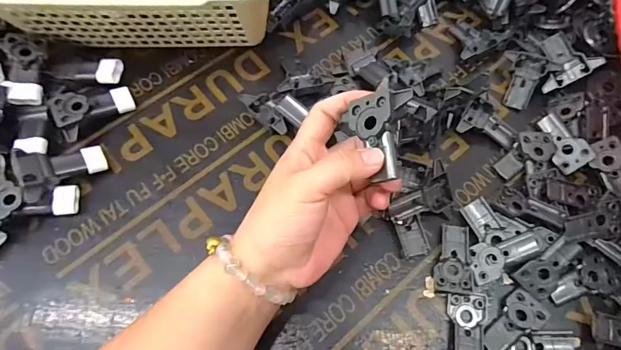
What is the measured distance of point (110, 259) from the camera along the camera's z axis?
1.193ft

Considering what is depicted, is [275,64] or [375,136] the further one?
[275,64]

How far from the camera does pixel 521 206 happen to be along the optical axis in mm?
358

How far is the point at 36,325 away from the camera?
34.3 centimetres

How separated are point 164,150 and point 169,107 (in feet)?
0.158

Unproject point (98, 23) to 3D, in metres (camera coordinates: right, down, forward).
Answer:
(-0.192, -0.138, 0.394)

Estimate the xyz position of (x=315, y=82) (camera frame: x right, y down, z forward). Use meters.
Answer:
(0.007, -0.093, 0.413)

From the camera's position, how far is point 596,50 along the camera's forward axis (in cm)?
40.7

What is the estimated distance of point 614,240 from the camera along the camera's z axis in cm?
33.3

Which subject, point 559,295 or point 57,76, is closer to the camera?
point 559,295

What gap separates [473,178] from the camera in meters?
0.381

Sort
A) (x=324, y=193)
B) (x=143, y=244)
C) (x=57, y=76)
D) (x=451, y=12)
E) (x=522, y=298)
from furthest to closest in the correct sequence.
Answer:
(x=451, y=12), (x=57, y=76), (x=143, y=244), (x=522, y=298), (x=324, y=193)

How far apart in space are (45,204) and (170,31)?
0.190 meters

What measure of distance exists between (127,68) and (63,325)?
0.248 m

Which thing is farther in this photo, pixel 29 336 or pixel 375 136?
pixel 29 336

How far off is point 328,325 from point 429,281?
0.094m

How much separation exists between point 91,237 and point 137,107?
0.131 metres

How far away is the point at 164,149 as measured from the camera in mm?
401

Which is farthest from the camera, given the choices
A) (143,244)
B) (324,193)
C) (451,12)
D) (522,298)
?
(451,12)

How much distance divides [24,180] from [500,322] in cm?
40.5

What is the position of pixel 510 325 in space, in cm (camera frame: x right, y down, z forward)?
(16.6, 12.4, 31.8)

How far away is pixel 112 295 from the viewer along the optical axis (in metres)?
0.353

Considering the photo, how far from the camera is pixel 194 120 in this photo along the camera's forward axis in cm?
41.4
